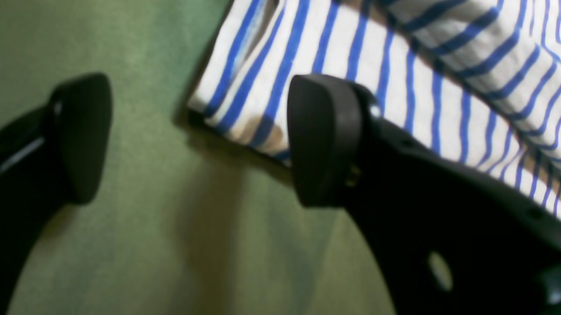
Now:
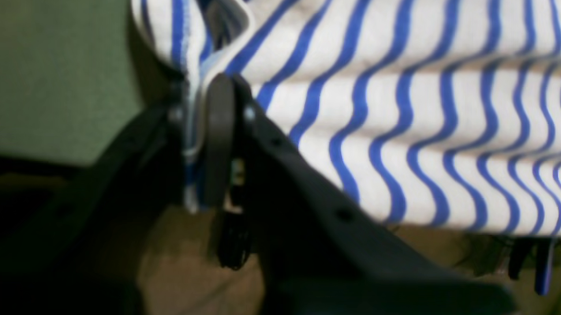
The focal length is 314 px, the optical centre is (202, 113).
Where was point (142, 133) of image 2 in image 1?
on the gripper
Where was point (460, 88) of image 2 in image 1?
out of view
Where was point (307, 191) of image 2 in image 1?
on the gripper
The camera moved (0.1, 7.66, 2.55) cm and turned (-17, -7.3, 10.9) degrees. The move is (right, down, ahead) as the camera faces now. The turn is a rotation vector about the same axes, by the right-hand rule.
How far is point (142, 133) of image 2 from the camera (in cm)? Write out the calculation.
Match in image 1: it moves with the camera, so can't triangulate
Depth ~ 8.8 cm
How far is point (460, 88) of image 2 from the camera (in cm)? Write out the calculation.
Match in image 1: out of view, so can't triangulate
Depth ~ 14.9 cm
